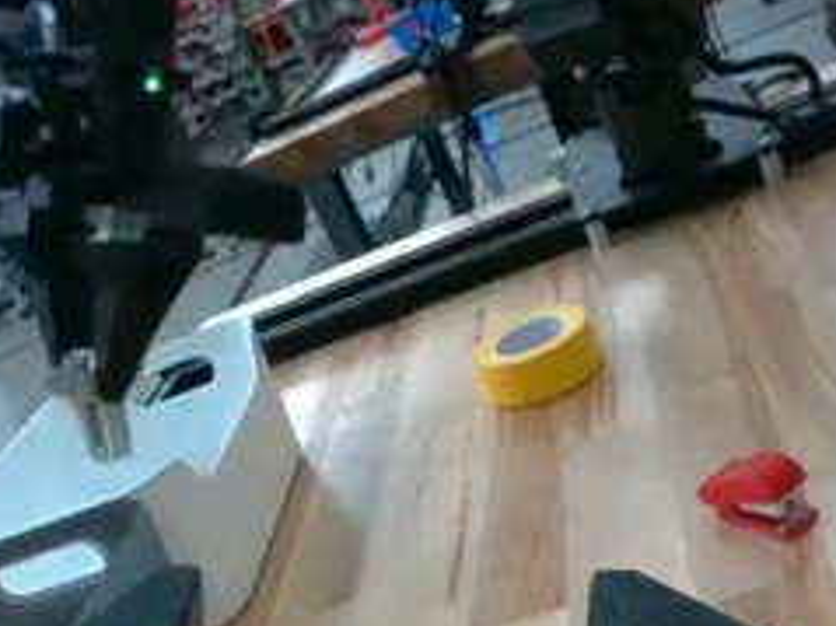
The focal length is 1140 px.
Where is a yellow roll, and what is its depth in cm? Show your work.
Pixel: (533, 358)
Opposite edges: (481, 378), (593, 336)
Span in the image = √((593 − 481)² + (378 − 336)²) = 120 px
Actual span ≈ 5.9 cm
Distance from the camera = focal length × actual span ÷ span in the image = 1140 × 5.9 ÷ 120 = 56.0 cm
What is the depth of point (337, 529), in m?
0.551
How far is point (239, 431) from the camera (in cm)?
57.0
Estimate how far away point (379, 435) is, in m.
0.624
